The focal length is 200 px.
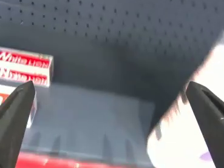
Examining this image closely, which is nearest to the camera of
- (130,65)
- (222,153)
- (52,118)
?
(222,153)

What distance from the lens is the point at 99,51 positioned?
1.562ft

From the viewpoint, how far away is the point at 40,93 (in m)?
0.343

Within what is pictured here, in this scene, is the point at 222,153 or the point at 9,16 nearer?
the point at 222,153

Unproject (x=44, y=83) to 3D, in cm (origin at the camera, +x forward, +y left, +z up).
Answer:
(35.5, 12.4, 0.1)

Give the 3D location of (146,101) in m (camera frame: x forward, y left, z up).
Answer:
(0.393, -0.065, -0.035)

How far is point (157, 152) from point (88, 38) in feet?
1.054

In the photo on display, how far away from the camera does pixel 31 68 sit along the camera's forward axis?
0.337 metres

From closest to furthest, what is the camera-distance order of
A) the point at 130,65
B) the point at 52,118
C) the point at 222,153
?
the point at 222,153 < the point at 52,118 < the point at 130,65

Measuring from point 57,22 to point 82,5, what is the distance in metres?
0.075

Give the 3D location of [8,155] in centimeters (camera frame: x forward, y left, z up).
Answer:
(8.0, 4.4, -3.0)

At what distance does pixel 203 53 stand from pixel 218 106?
499 mm

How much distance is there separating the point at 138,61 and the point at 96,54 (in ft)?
0.331

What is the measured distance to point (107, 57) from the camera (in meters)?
0.465

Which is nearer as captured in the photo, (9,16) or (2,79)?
(2,79)

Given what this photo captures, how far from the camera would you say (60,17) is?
485 mm

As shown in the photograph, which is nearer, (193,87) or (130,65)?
(193,87)

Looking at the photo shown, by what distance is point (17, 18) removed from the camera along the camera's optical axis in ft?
1.572

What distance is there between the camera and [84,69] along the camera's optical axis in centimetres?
41.8

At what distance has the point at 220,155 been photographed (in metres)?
0.093

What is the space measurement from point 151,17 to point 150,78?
0.508ft

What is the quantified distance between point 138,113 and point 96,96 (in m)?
0.081

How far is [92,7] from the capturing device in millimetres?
475
